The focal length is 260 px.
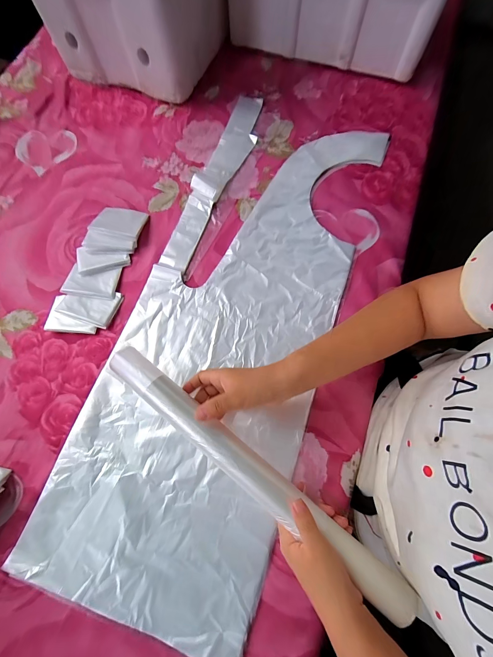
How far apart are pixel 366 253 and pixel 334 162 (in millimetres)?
196

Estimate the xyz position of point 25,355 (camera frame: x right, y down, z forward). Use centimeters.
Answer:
(-34.7, 4.8, 40.0)

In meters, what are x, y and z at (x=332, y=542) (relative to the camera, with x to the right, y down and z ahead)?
(0.089, 0.225, 0.251)

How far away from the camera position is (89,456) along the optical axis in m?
0.336

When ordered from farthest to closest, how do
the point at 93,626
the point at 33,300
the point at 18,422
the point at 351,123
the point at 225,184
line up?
the point at 351,123 → the point at 225,184 → the point at 33,300 → the point at 18,422 → the point at 93,626

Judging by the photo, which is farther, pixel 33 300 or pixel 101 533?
pixel 33 300

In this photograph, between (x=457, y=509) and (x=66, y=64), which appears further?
(x=66, y=64)

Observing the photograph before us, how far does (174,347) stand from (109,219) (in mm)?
261

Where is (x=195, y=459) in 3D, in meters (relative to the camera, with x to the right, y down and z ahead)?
(-0.070, 0.184, 0.340)

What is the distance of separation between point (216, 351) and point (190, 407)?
0.111 meters

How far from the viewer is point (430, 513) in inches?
7.85

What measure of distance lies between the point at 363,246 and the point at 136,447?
47.3cm

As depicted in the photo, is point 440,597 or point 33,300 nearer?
point 440,597

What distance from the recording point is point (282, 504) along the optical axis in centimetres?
26.7

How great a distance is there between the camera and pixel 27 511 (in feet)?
1.030

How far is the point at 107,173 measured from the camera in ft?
1.749

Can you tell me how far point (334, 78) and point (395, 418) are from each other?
67.2 centimetres

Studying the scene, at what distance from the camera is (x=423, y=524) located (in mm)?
199

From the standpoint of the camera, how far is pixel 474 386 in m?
0.210

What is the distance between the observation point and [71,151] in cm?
55.6

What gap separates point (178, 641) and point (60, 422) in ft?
1.019

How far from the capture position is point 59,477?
1.065 ft

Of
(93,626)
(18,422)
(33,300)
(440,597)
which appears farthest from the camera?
(33,300)
